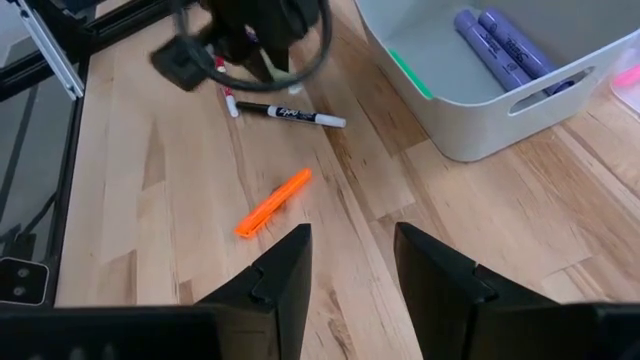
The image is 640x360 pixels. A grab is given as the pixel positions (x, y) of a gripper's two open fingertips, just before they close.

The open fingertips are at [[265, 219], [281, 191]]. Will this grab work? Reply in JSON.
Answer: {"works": false, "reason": "too_narrow"}

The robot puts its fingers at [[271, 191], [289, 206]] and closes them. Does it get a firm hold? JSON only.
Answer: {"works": true}

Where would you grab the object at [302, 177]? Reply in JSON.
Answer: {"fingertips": [[265, 192], [287, 213]]}

